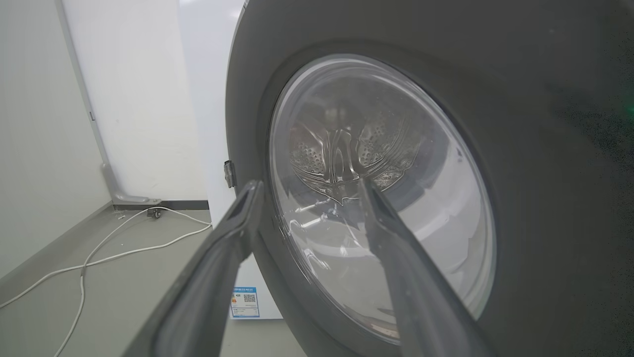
Question: camera to point (62, 35) distance pls
Use a full sentence.
Answer: The z-distance from the camera to point (62, 35) is 0.807 m.

Question: Point (129, 140) is less than 2 m from camera, true? True or false?
Answer: true

Question: For point (219, 135) and point (123, 319), whose distance to the camera is larger? Use a full sentence.
Answer: In this photo, of point (219, 135) and point (123, 319), the more distant one is point (123, 319).

Question: What's the camera's distance to point (81, 80)? Use a full sentence.
Answer: The depth of point (81, 80) is 0.900 m.

Question: Depth of point (190, 38) from the viewer? Use a full sentence.
Answer: The distance from the camera to point (190, 38) comes out to 0.371 m.

